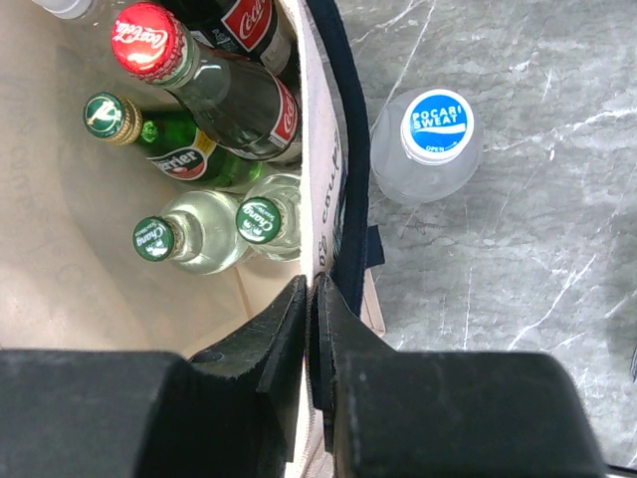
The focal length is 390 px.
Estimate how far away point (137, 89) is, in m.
0.273
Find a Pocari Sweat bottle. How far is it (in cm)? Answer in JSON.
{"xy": [428, 141], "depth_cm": 16.8}
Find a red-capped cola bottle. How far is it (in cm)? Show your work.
Location: (240, 105)
Edge pixels: (191, 111), (231, 54)
Apparent size = sqrt((231 - 191)^2 + (111 - 54)^2) = 70 px
Real size: about 3.6 cm
Distance from the camera = focal length * real size / apparent size = 390 * 3.6 / 70 = 20.1 cm
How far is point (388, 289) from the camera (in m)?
0.383
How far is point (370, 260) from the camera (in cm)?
36.8
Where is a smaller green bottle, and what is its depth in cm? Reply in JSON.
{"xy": [164, 131], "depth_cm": 24.8}
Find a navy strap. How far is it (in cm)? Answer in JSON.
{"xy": [348, 273], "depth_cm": 16.3}
